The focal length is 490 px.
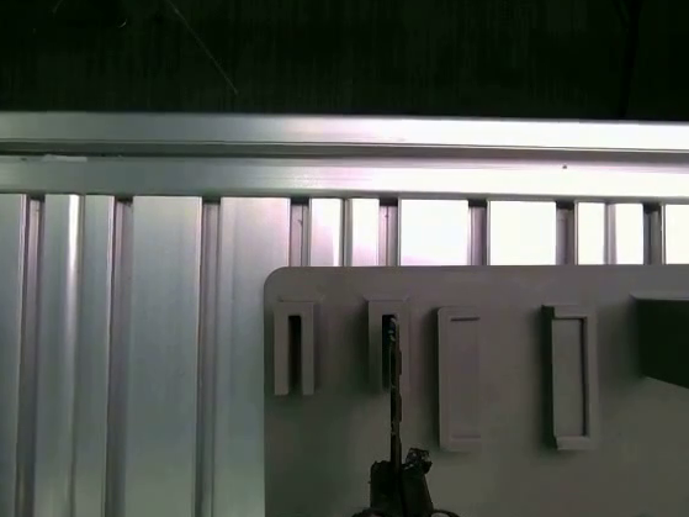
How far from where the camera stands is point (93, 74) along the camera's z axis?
1.058 m

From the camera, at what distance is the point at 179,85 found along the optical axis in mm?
1051

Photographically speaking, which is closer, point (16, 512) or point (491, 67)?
point (16, 512)

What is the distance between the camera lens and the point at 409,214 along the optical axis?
0.706 ft

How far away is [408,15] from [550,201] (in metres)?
0.966

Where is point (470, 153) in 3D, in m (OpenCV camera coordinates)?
(0.056, -0.047, 0.217)

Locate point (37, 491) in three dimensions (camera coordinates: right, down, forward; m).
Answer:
(-0.134, 0.102, 0.214)

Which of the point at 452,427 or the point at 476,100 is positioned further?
the point at 476,100

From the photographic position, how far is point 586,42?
103.0cm

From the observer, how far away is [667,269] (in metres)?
0.206

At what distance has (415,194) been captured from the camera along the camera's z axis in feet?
0.709

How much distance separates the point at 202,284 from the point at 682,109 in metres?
1.170

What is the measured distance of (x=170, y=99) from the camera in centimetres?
105.0

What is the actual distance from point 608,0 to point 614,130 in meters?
1.058

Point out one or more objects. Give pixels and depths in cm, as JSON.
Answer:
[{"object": "tray", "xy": [498, 489], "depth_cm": 20.3}]

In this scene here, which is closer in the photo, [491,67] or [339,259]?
[339,259]

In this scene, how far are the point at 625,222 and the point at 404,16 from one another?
0.970 meters

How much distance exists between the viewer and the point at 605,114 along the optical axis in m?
1.019
